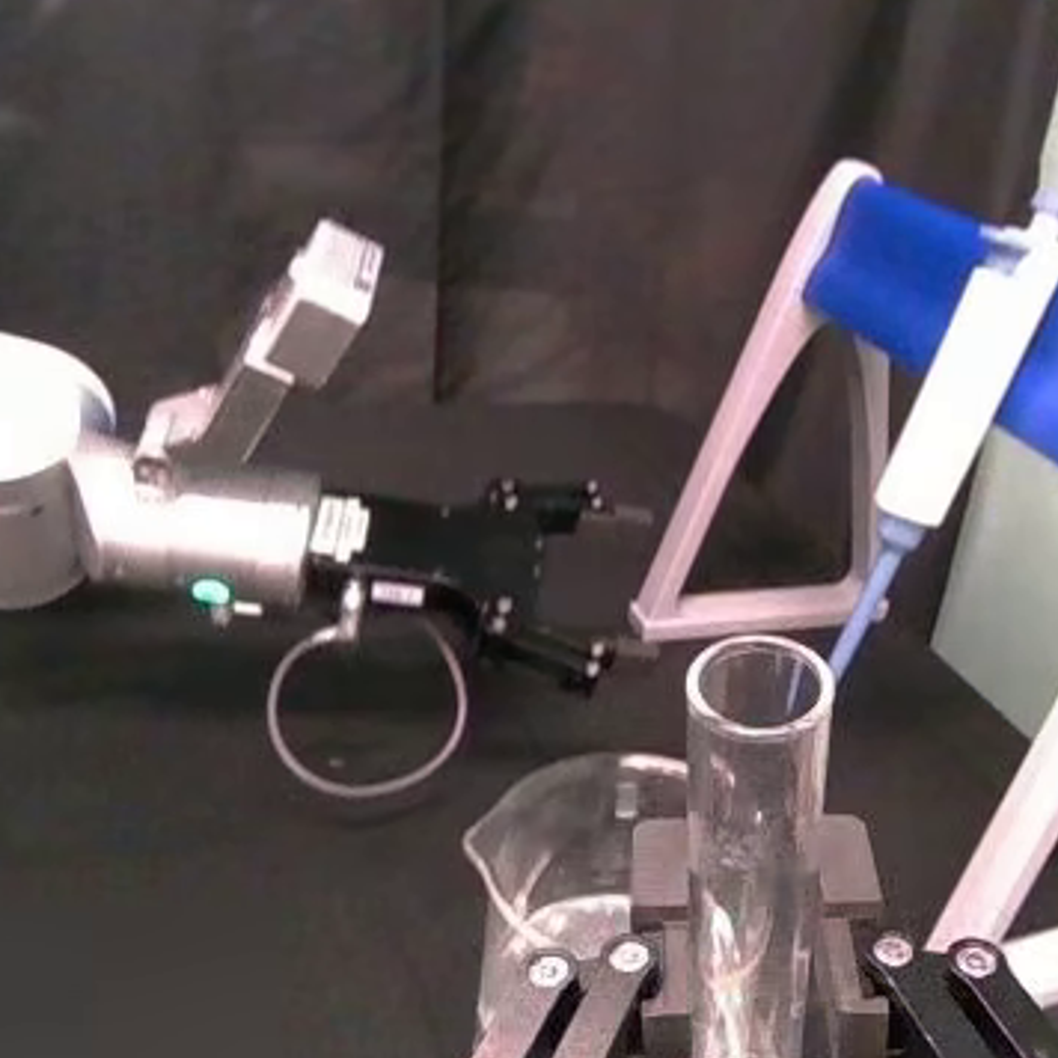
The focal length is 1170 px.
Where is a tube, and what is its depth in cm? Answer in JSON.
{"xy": [759, 687], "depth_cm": 14.1}
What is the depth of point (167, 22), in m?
0.747
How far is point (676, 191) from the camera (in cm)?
93.6
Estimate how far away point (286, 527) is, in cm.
46.9
